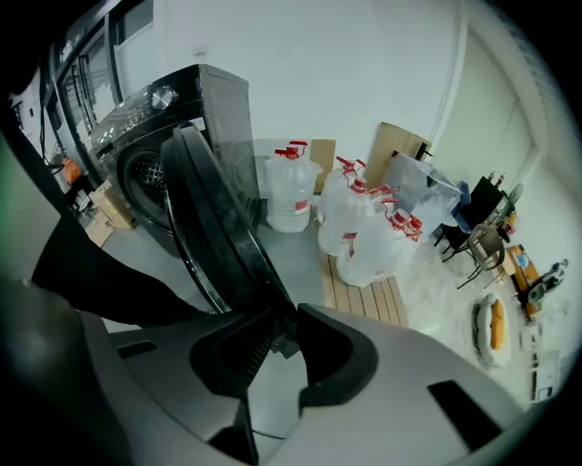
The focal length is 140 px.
Along the camera's viewing axis, the grey floor seen at (299,251) is thirty-three inches out.
From the lens, the wooden pallet seen at (365,297) is about twenty-nine inches away.
From the lens, the point at (364,274) is about twenty-six inches away.
